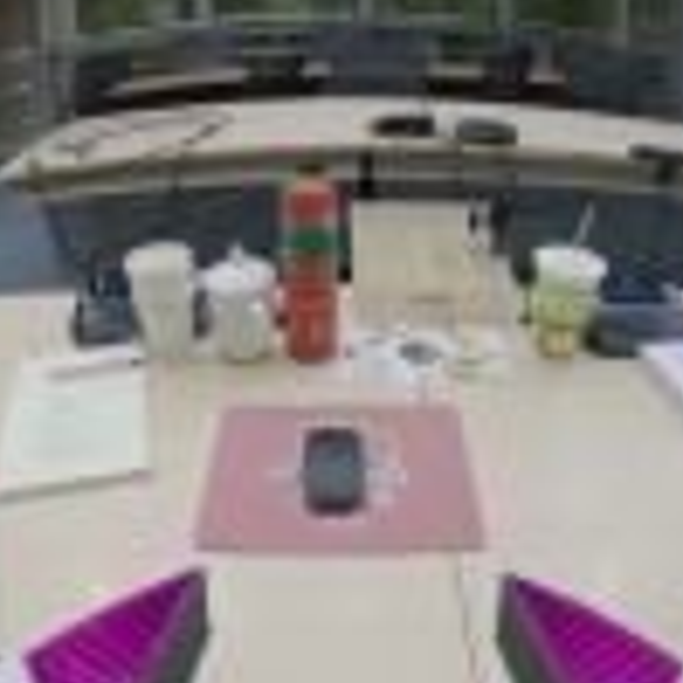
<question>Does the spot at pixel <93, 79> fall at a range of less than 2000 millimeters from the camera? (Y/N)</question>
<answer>N</answer>
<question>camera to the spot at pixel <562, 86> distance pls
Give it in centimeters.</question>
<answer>approximately 310.8 centimeters</answer>
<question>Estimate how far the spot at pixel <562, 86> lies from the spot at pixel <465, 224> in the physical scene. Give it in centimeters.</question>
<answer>approximately 280.2 centimeters</answer>
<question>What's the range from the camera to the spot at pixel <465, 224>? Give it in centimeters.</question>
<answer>approximately 87.8 centimeters</answer>
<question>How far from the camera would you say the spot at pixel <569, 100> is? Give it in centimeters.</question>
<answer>approximately 310.2 centimeters</answer>
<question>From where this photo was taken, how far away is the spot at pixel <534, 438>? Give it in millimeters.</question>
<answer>approximately 626 millimeters</answer>
